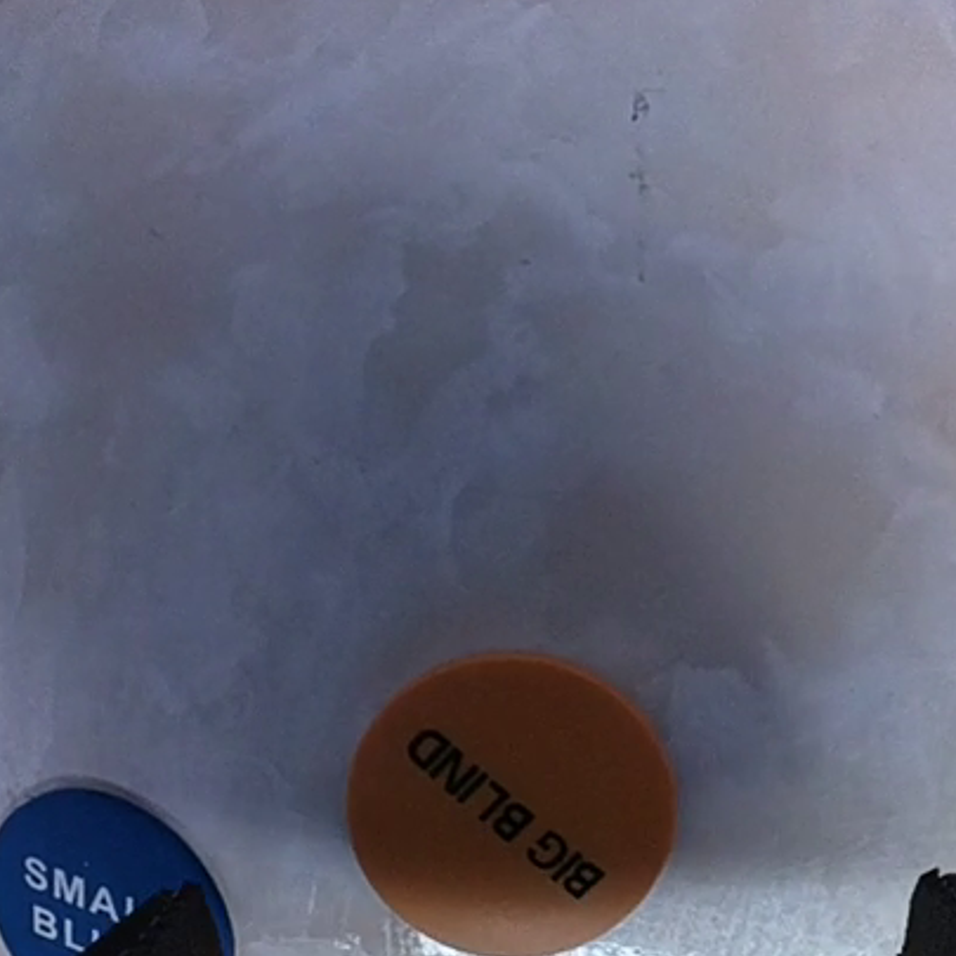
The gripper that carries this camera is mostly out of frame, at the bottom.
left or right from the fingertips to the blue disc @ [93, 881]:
left
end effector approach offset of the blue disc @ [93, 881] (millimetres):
17
